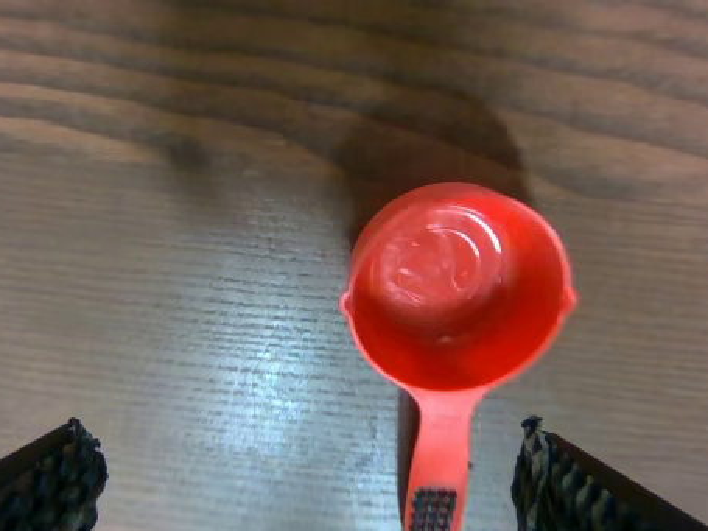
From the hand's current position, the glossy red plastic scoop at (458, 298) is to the right.
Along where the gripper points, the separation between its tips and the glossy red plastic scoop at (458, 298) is 8.3 cm.
